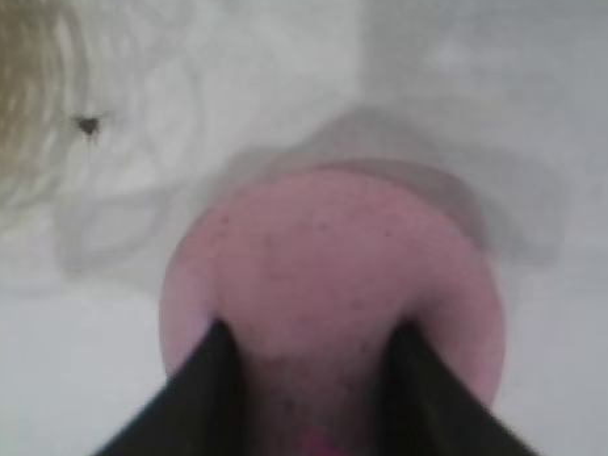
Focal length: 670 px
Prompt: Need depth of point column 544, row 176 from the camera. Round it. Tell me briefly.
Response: In camera coordinates, point column 544, row 176 has a depth of 15 centimeters.

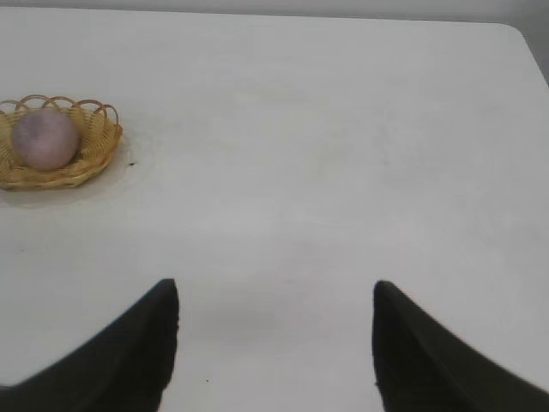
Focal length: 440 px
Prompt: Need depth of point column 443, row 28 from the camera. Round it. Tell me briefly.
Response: In camera coordinates, point column 443, row 28 has a depth of 63 centimeters.

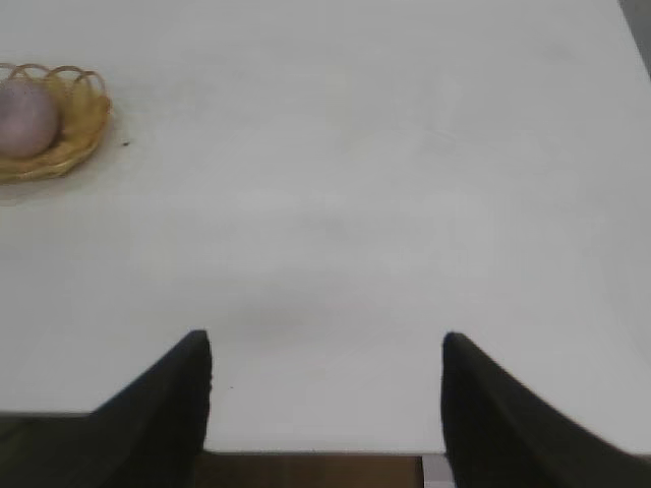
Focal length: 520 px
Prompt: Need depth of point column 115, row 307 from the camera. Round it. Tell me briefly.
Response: In camera coordinates, point column 115, row 307 has a depth of 38 centimeters.

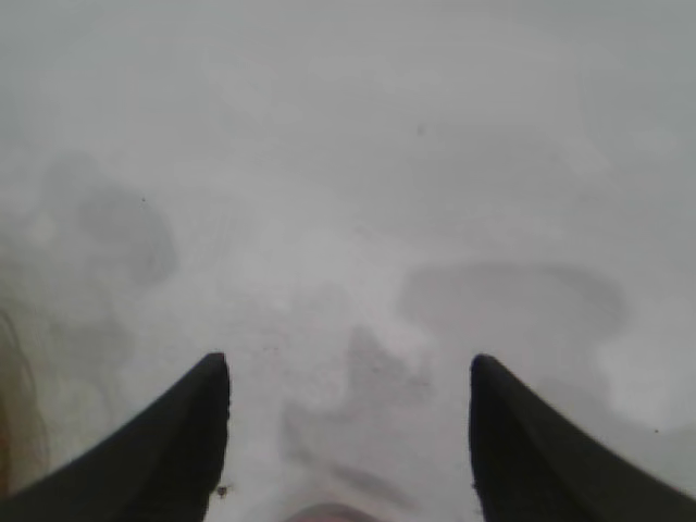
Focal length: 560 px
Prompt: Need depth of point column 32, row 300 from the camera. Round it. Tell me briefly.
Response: In camera coordinates, point column 32, row 300 has a depth of 33 centimeters.

